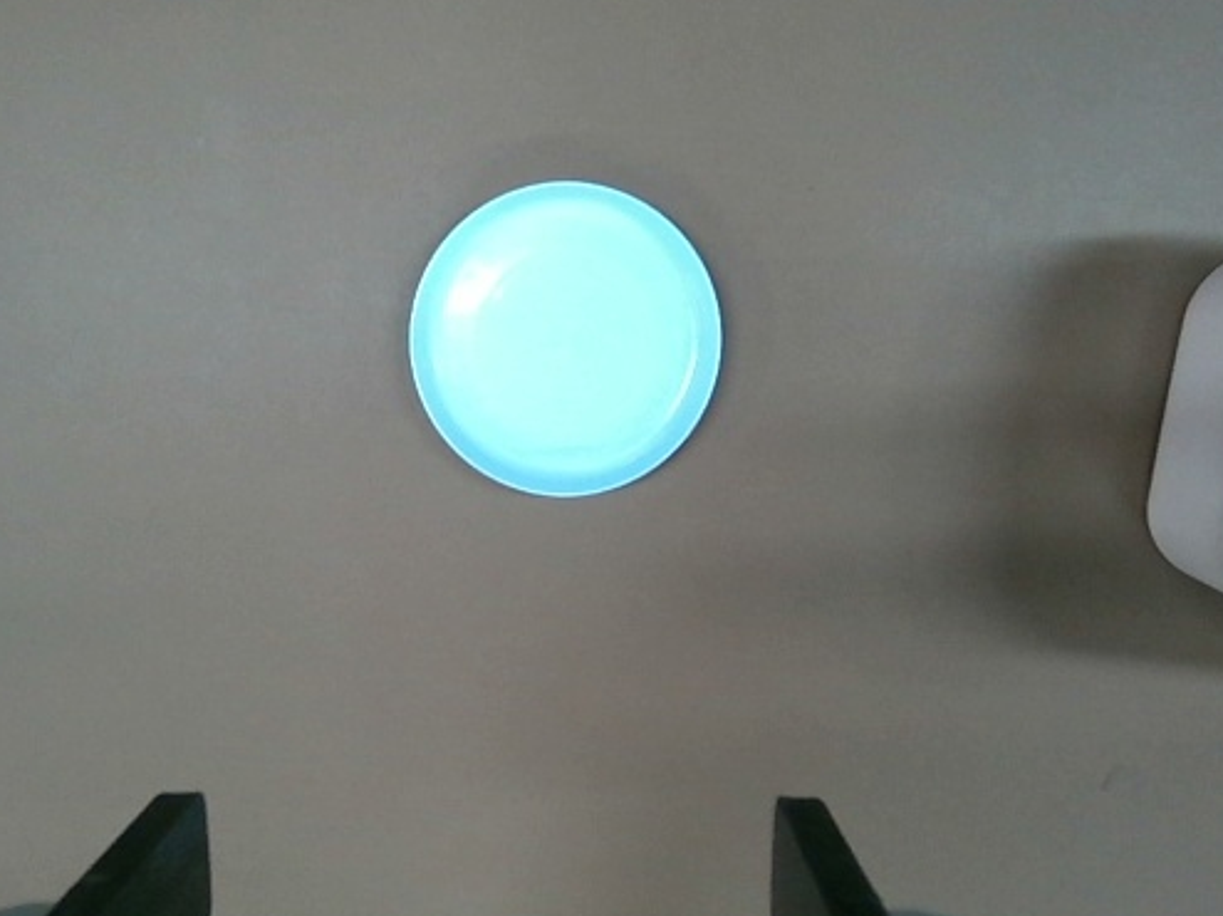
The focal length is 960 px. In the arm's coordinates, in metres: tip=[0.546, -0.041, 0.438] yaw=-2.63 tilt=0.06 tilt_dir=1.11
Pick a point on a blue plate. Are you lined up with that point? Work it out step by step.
Blue plate: at (568, 335)
Spot straight below the gripper: (568, 501)
Error right in the picture ≈ 0.002 m
Error up in the picture ≈ 0.103 m
Picture right, in the arm's axes = (cos(yaw), sin(yaw)) = (cos(-2.63), sin(-2.63)) = (-0.872, -0.490)
Picture up, in the arm's axes = (-sin(yaw), cos(yaw)) = (0.490, -0.872)
Move = error right × picture right + error up × picture up = 0.002 × (-0.872, -0.490) + 0.103 × (0.490, -0.872) = (0.049, -0.091) m
New position = tip + move = (0.546, -0.041) + (0.049, -0.091) = (0.595, -0.132) m
Length of the move = √(0.049² + (-0.091)²) = 0.103 m
Lined up (within 0.02 m)? 0.103 ≥ 0.02, so no
